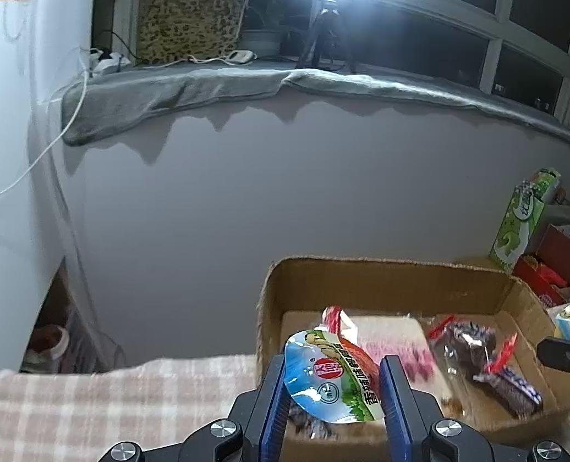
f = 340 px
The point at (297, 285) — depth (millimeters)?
approximately 308 mm

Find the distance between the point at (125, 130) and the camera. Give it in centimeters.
approximately 53.3 cm

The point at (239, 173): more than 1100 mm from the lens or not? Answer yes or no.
no

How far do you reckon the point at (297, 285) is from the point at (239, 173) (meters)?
approximately 0.363 m

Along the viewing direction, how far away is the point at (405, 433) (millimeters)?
approximately 70 mm

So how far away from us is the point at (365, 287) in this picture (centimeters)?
approximately 30.8 cm

